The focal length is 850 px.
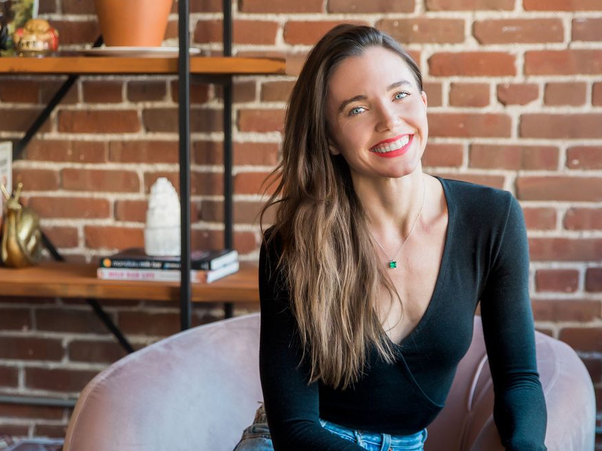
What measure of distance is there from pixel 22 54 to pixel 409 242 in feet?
3.98

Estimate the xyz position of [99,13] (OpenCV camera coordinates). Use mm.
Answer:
(-493, -521, 2105)

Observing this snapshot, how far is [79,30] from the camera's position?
2371mm

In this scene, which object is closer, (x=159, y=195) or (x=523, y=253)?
(x=523, y=253)

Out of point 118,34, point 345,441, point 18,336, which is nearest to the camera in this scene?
point 345,441

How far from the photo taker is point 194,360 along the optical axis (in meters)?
1.73

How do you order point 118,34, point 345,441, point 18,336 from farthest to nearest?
1. point 18,336
2. point 118,34
3. point 345,441

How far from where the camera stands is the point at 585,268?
2.21 meters

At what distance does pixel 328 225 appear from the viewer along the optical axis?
145cm

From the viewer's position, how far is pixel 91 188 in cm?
242

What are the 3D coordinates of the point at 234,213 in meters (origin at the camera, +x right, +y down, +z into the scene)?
(-0.19, -0.03, 2.38)

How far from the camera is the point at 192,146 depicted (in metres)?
2.35

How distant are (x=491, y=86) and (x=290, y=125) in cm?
89

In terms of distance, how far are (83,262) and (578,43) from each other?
1.48 meters

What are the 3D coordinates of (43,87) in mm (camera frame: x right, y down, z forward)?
(-723, -389, 2419)

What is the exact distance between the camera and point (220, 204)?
7.81ft

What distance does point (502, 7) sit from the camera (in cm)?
216

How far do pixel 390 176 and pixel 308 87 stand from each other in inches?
8.1

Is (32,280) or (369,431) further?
(32,280)

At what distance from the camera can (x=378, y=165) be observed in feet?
4.59

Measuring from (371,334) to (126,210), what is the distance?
1.19m

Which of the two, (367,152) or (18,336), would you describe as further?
(18,336)

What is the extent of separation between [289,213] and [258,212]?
2.82 ft
